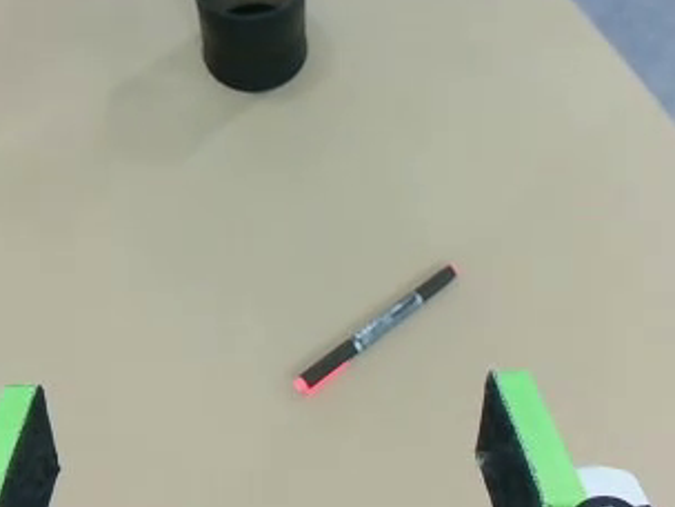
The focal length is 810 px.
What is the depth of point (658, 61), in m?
1.707
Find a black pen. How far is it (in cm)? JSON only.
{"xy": [398, 314], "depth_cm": 52.1}
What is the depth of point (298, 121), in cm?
59.8
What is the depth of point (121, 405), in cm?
51.4
